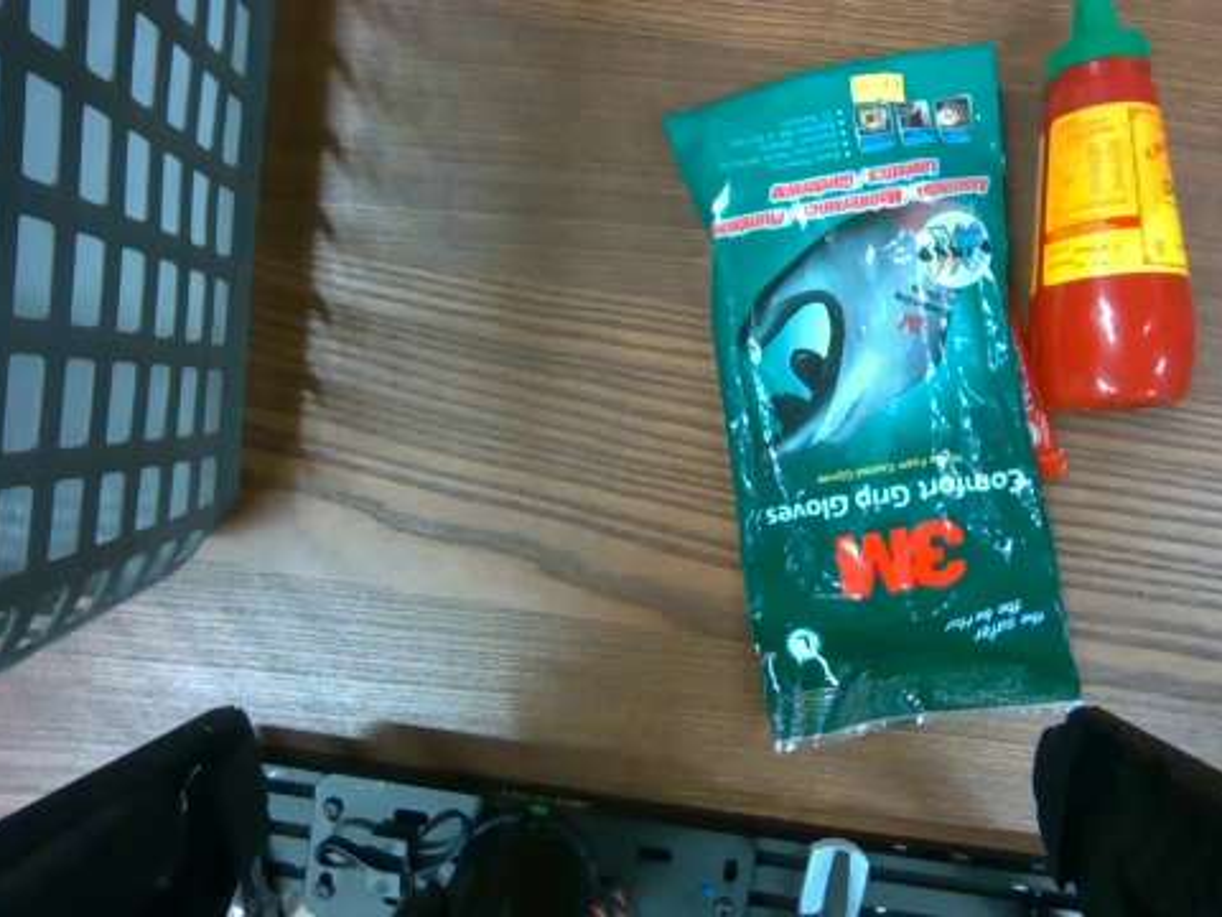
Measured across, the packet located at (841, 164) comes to 0.124 metres.
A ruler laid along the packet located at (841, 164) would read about 0.282 metres.
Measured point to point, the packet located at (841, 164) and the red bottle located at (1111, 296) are 0.119 metres apart.
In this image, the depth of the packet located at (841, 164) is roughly 0.340 metres.
